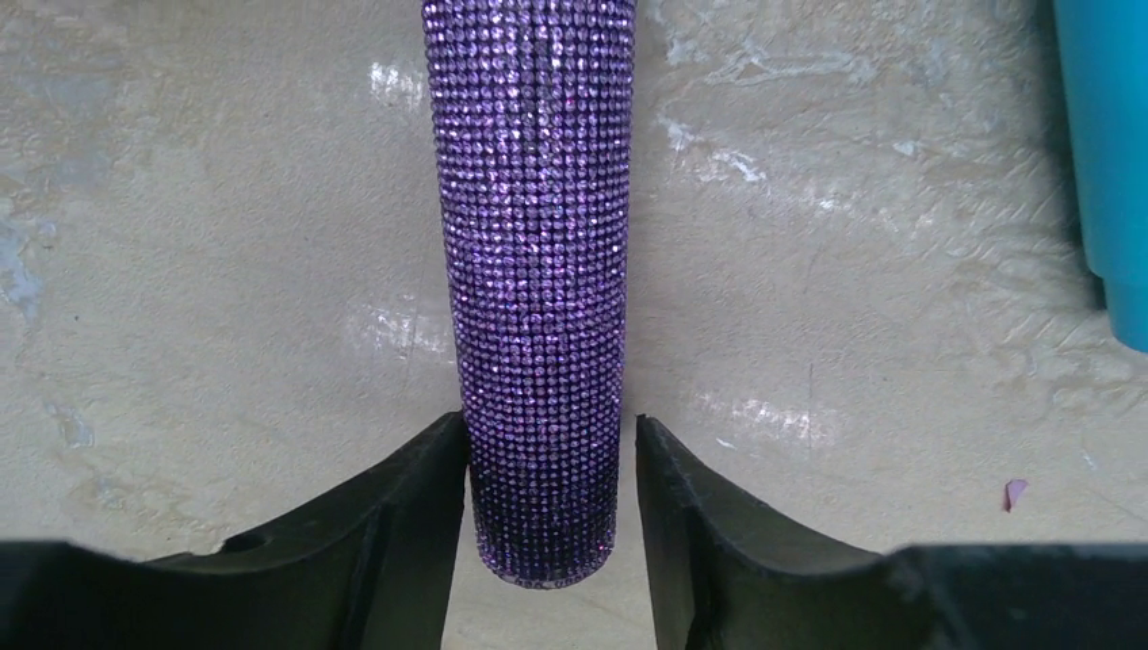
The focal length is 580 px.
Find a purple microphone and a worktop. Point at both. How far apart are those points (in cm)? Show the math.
Purple microphone: at (535, 244), depth: about 10.8 cm
Worktop: at (203, 271), depth: about 15.0 cm
Gap across the image: about 9.0 cm
Depth gap = 15.0 - 10.8 = 4.2 cm
Distance = sqrt(gap across the image^2 + depth gap^2) = sqrt(9.0^2 + 4.2^2) = 9.9 cm
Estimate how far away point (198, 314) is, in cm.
15.4
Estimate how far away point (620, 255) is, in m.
0.119
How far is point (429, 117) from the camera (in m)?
0.137
